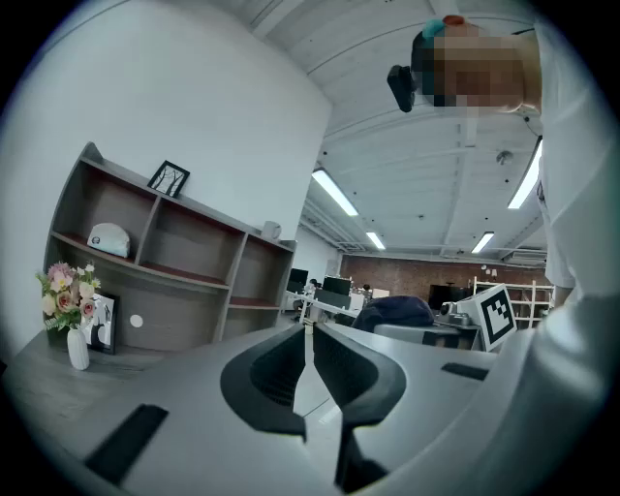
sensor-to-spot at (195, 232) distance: 0.475 m
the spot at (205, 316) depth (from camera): 0.502 m
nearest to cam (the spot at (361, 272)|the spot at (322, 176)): the spot at (322, 176)
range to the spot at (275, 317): 0.646 m
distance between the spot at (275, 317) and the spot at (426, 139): 2.397 m
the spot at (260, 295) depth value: 0.709 m
